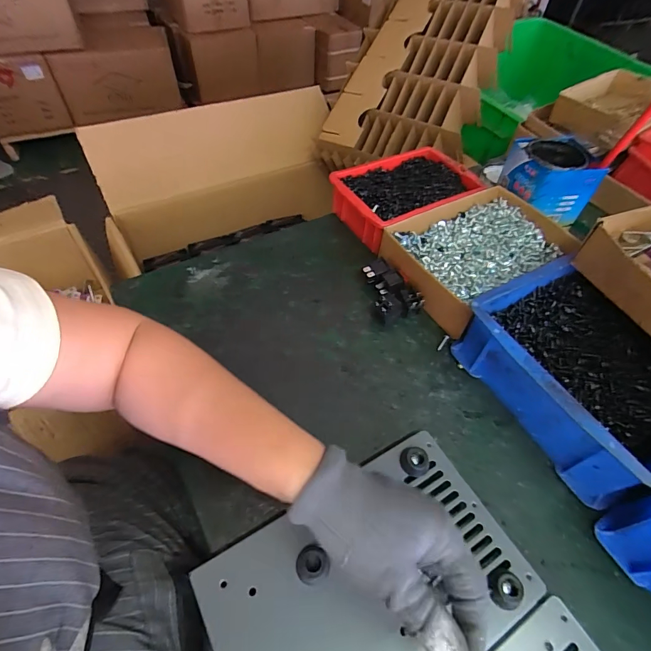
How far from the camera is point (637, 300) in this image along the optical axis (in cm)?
36.4

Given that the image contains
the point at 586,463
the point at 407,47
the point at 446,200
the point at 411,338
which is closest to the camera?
the point at 586,463

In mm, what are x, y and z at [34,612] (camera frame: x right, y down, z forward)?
(-150, 148, 199)

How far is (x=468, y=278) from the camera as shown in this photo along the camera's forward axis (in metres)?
0.48

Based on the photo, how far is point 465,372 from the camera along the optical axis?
16.79 inches

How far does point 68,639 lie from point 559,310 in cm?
49.7

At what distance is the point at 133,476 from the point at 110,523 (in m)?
0.10

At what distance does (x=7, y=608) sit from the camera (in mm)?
187

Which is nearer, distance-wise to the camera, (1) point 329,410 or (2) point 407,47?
(1) point 329,410

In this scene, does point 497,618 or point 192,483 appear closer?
point 497,618

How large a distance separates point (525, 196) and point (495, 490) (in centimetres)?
40.4

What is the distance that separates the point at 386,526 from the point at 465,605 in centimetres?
6.8

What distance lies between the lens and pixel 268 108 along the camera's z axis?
84.8cm

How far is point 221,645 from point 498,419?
305 mm

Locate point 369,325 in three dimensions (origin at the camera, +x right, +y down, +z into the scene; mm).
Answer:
(53, 0, 463)

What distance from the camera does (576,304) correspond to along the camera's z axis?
1.393 feet

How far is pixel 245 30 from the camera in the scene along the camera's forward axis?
2.09 m

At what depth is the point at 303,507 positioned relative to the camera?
0.764 ft

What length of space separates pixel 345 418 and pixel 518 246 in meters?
0.34

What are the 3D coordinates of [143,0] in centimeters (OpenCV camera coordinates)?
(-96.0, -171.3, 203.8)

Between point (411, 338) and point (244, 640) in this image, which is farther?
point (411, 338)

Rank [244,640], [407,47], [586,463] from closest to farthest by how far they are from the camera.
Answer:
[244,640], [586,463], [407,47]

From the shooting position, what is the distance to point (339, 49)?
2209mm
